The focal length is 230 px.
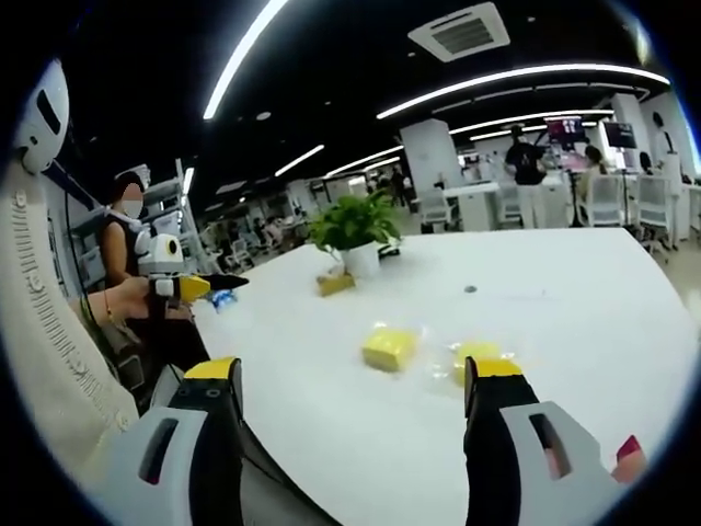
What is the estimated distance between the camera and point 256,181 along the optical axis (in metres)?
5.232

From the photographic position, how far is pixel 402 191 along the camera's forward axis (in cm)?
520.0

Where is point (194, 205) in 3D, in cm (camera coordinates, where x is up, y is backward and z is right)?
(136.8, -484.8, -404.3)

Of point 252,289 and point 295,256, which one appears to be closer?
point 252,289

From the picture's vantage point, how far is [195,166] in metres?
3.427

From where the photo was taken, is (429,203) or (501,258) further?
(429,203)

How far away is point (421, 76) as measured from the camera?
261.1 centimetres

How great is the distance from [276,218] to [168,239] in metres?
5.462

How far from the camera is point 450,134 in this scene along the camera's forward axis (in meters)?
5.165

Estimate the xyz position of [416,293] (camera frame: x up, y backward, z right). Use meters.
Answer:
(-0.102, -0.663, 0.191)

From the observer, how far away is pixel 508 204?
2.507 metres

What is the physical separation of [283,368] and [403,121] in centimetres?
599.7

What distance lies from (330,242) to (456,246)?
1.772 ft

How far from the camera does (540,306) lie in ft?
1.268

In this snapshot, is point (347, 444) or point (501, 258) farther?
point (501, 258)

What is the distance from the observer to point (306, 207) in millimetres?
5387

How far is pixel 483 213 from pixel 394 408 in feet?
10.388
